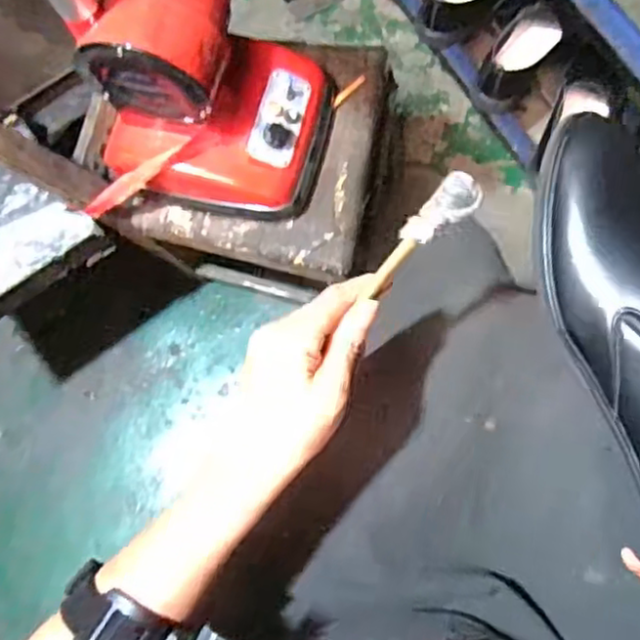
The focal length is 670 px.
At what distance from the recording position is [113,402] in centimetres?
100.6

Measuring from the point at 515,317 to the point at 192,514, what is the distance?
0.27m

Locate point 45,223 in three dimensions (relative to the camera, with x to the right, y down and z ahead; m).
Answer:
(-0.304, -0.115, 0.773)

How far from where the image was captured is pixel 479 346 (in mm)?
515

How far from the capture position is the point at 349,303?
0.40m

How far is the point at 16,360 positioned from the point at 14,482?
0.17m

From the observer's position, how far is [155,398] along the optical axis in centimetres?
100.2

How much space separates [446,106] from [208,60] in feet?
1.85

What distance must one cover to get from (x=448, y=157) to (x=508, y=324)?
1.881 ft

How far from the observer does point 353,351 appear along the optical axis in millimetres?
398

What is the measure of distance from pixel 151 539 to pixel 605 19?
600 millimetres

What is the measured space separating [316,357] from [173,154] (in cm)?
35.7

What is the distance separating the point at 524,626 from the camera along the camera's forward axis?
474mm

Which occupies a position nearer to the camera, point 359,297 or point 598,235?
point 598,235

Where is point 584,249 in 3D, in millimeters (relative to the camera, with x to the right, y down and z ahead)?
(152, -42, 364)

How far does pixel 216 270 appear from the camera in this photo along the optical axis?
96.5cm

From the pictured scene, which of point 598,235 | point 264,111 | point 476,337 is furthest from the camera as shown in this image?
point 264,111

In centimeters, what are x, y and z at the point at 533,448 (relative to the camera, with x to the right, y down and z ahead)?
(16.3, 9.3, 50.1)

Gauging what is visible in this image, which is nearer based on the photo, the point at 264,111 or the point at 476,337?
the point at 476,337

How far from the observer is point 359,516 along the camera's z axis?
19.05 inches

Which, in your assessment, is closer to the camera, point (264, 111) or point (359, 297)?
point (359, 297)

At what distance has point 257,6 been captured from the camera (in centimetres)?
110.3

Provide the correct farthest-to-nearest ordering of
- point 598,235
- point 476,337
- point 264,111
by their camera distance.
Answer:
point 264,111, point 476,337, point 598,235
